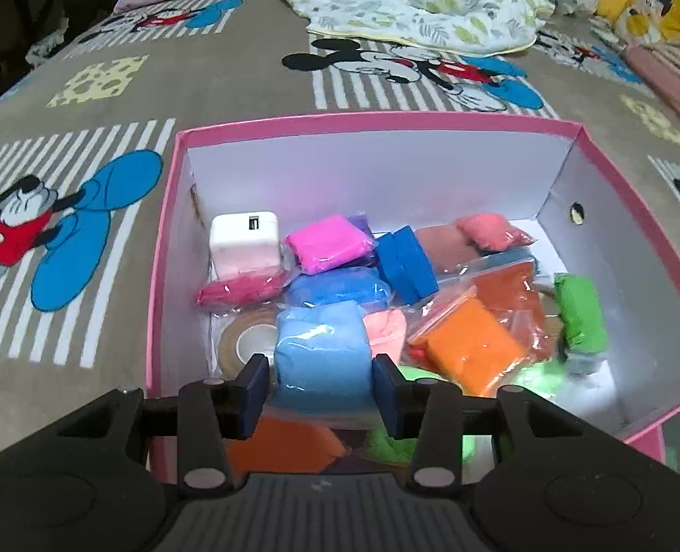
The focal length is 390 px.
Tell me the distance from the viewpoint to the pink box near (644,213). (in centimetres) 19.8 cm.
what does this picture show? A black gripper holding a light blue packet at a pink-edged box of colorful small packets, on a cartoon-print sheet.
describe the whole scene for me A black gripper is holding a light blue packet over an open box with a pink rim and pale inside. The box holds a jumble of colorful packets in pink, blue, orange and green, plus a white charger and a roll of tape. It sits on a greyish-brown sheet printed with Mickey Mouse cartoons, with some folded fabric behind it.
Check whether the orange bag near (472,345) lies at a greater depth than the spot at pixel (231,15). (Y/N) N.
